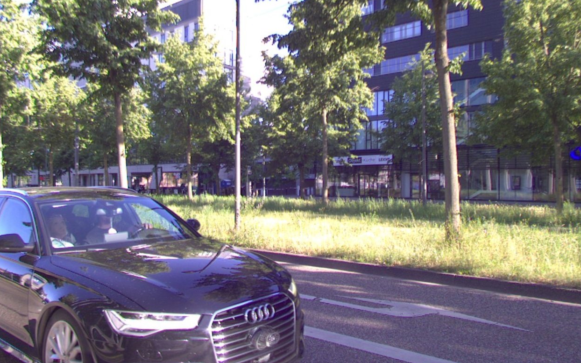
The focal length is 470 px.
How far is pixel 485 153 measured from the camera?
4547 centimetres

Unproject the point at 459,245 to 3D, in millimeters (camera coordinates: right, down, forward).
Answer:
(2766, 1024, 7871)

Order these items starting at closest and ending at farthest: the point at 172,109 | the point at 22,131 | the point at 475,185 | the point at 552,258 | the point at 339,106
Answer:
the point at 552,258 → the point at 339,106 → the point at 172,109 → the point at 22,131 → the point at 475,185

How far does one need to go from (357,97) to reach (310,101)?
2999 millimetres

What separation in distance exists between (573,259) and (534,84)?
1210 cm

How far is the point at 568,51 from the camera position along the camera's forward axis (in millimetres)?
16039

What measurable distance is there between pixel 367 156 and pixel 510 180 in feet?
44.2

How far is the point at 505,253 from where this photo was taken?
7.22m

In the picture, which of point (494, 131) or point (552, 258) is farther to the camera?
point (494, 131)

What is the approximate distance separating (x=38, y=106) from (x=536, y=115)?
134ft

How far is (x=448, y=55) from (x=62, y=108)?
1574 inches

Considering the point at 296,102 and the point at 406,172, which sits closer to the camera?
the point at 296,102

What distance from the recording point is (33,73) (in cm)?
1986

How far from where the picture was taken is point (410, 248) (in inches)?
315

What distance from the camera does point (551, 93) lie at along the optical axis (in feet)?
57.4

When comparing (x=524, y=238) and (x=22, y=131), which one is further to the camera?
(x=22, y=131)

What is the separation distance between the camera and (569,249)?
308 inches

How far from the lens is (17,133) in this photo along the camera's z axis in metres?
42.7

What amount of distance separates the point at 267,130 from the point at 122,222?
31.0 m

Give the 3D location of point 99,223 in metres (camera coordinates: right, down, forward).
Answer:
(-2.15, 0.45, 5.13)

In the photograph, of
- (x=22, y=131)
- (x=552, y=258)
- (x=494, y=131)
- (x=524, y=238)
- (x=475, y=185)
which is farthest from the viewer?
(x=475, y=185)

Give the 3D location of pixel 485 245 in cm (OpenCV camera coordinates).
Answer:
(305, 98, 756)

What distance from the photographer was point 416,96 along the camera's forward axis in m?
31.5
